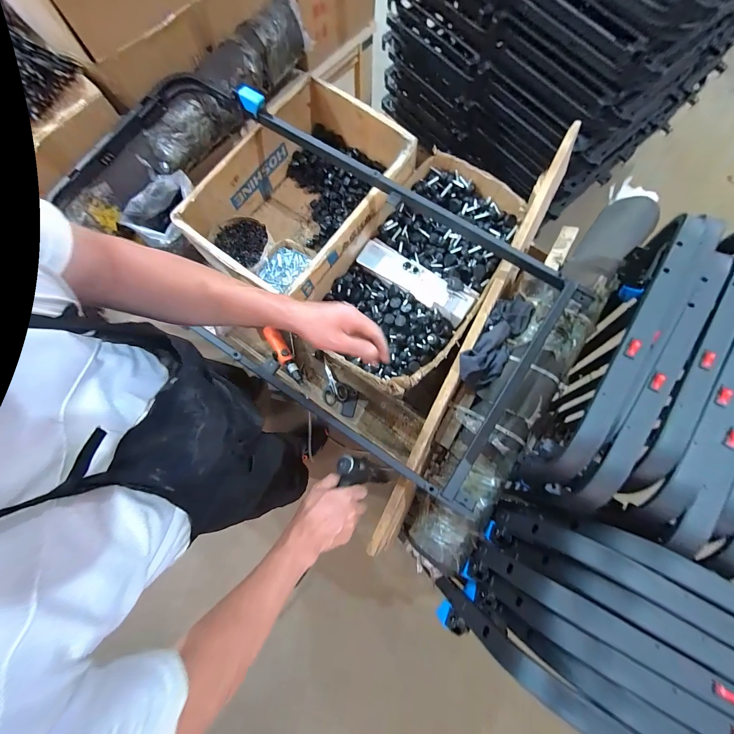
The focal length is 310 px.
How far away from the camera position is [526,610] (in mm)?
430

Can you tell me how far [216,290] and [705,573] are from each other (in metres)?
0.702

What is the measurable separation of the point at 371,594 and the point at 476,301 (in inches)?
49.21

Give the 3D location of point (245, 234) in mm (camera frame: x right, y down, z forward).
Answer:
(-319, -349, 817)

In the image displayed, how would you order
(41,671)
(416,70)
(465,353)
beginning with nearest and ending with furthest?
(41,671) → (465,353) → (416,70)

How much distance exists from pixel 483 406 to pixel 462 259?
398 millimetres

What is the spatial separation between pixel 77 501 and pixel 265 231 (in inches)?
29.63

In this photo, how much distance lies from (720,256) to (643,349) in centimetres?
21.6

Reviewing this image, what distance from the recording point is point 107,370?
1.070 ft

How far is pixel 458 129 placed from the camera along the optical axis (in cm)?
134.2

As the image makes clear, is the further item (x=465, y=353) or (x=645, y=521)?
(x=465, y=353)

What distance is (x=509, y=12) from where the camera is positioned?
0.981 m

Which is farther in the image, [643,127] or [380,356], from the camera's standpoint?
[643,127]

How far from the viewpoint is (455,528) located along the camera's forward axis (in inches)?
21.89

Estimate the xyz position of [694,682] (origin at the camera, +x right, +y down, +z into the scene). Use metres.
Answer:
(0.362, 0.349, 0.343)

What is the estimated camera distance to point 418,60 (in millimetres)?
1337

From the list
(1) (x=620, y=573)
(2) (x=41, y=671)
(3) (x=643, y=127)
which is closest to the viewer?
(2) (x=41, y=671)

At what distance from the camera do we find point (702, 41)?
94.0 centimetres

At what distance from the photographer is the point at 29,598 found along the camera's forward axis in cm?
18.1

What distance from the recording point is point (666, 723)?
0.336 meters

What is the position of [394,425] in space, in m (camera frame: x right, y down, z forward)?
(0.075, 0.158, 0.829)

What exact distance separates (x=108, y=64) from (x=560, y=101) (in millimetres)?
1276
